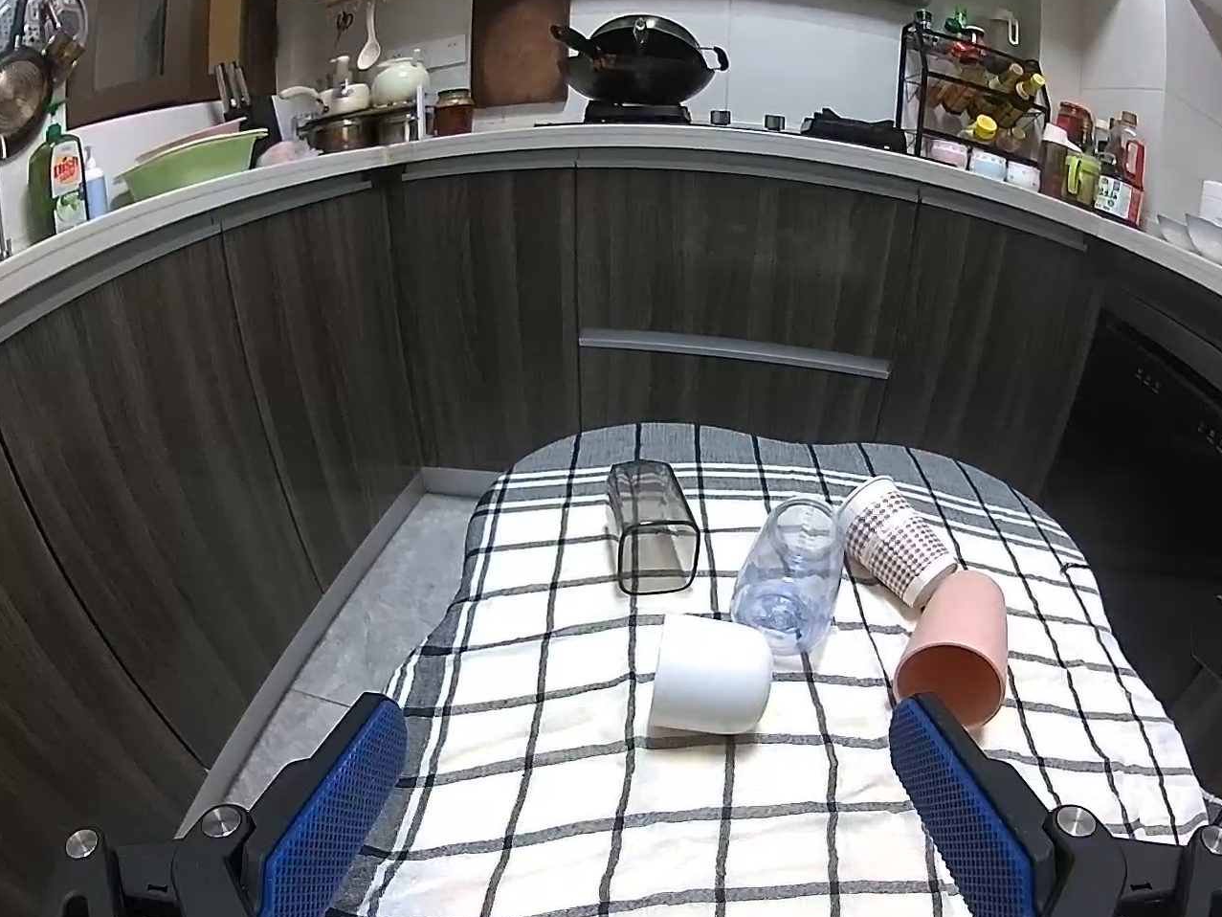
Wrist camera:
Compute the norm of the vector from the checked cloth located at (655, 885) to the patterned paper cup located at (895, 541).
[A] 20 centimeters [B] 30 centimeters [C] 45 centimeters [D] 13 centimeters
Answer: [B]
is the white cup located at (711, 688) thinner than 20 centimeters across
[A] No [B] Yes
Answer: [B]
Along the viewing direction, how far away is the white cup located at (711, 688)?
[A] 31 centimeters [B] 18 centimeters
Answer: [A]
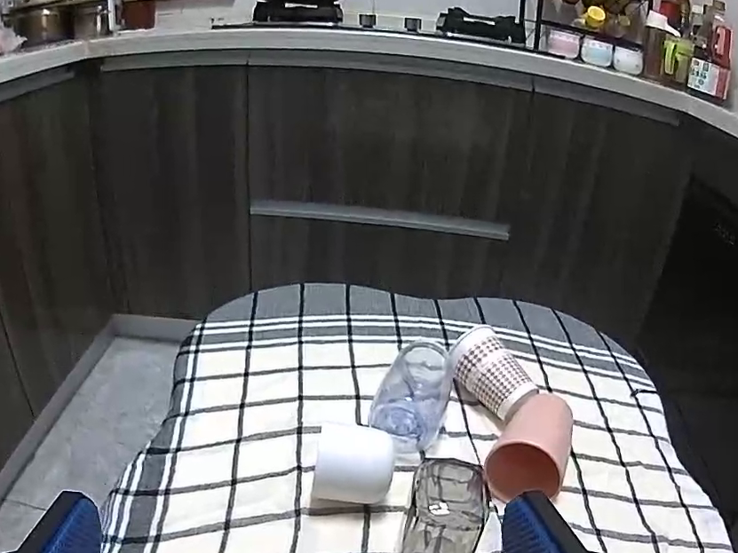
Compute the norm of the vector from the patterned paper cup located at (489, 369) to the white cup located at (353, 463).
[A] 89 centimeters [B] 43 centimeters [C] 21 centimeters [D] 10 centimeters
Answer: [C]
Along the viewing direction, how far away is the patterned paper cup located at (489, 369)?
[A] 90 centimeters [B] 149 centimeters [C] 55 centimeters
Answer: [C]
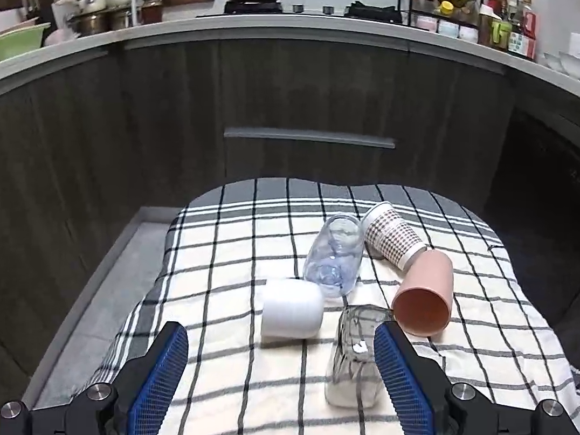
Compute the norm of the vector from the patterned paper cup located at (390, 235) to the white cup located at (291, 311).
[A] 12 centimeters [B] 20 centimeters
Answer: [B]
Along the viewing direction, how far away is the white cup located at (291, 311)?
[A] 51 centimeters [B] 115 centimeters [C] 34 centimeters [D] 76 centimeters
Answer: [C]
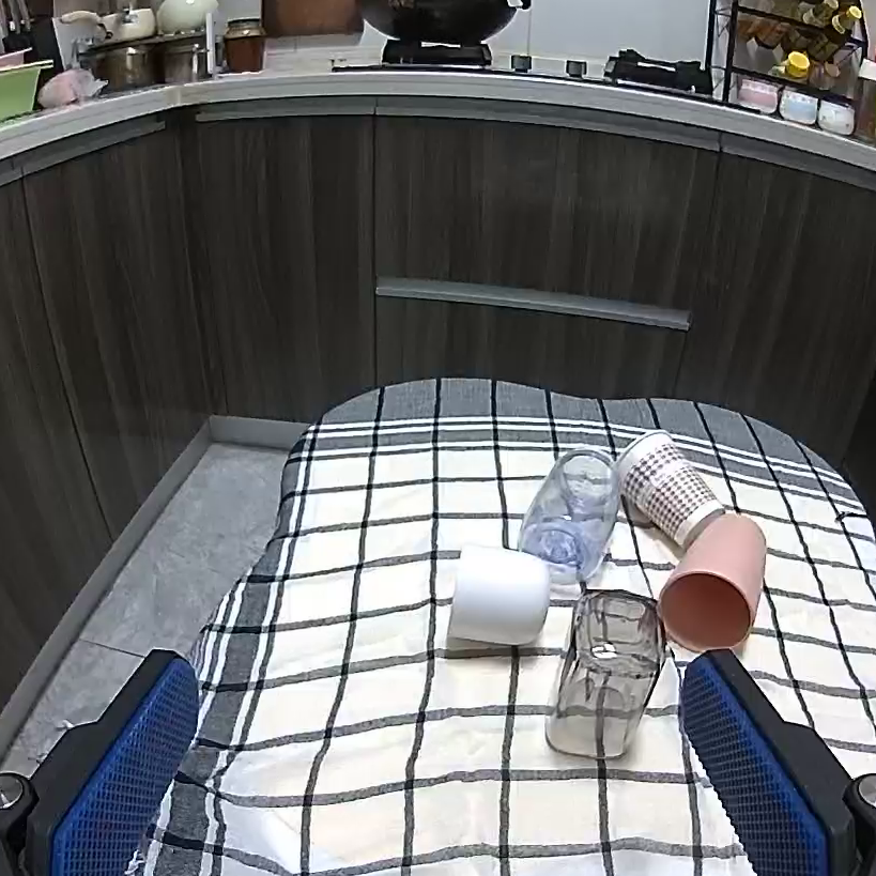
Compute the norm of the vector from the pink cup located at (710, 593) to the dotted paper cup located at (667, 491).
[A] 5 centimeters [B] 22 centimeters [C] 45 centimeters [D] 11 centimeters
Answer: [D]
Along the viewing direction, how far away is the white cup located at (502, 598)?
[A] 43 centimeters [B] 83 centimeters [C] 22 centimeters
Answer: [A]
